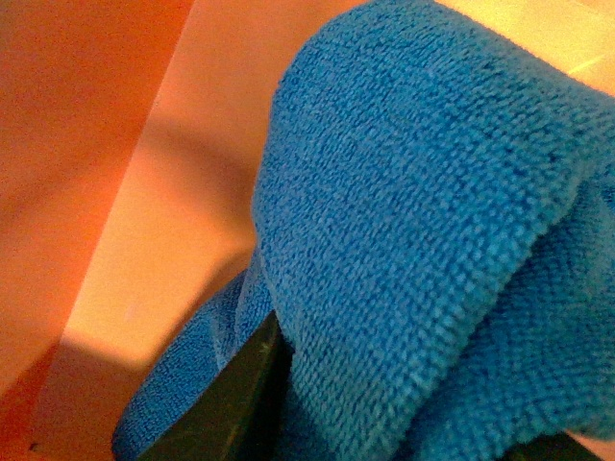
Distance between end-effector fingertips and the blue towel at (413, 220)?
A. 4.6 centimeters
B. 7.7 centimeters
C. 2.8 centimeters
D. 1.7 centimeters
A

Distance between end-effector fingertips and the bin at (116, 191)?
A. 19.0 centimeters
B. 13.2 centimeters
B

